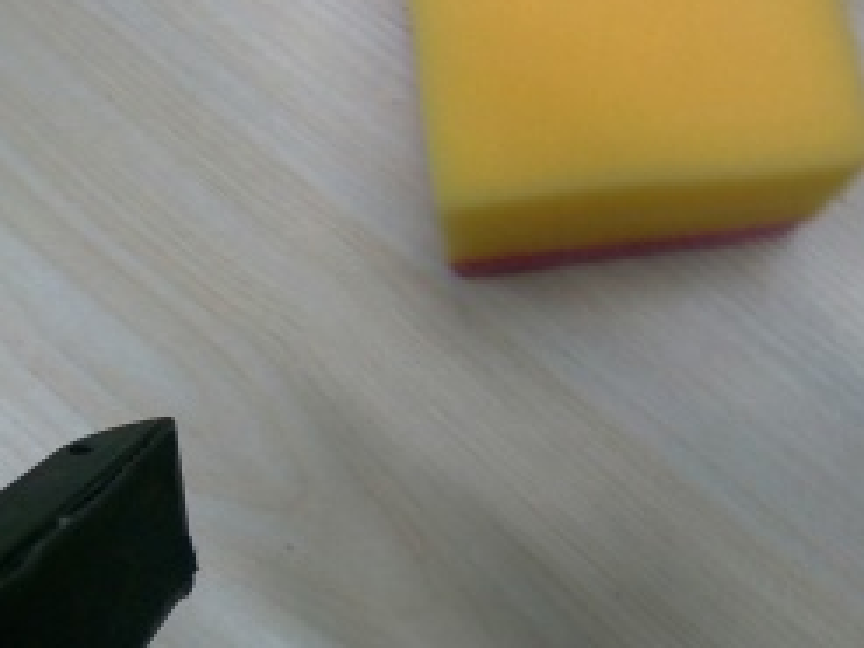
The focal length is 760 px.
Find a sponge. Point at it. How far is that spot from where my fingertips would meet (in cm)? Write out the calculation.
Where the fingertips would meet: at (548, 439), depth ≈ 11.2 cm
Sponge: at (645, 106), depth ≈ 11.3 cm
Forward = object depth - fingertip depth = 11.3 - 11.2 = 0.1 cm
Right of the fingertips ≈ 1.5 cm
Down from the fingertips ≈ -5.0 cm
Distance = sqrt(forward^2 + right^2 + down^2) = sqrt(0.1^2 + 1.5^2 + (-5.0)^2) = 5.2 cm
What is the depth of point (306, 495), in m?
0.14
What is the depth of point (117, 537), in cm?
7.4
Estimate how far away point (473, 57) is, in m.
0.11
